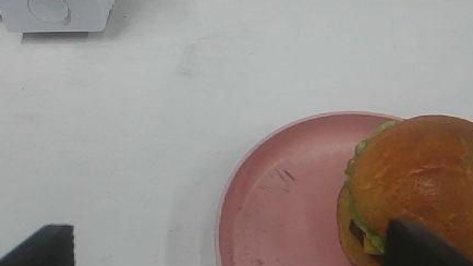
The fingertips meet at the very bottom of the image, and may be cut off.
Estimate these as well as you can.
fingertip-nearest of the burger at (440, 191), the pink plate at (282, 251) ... burger
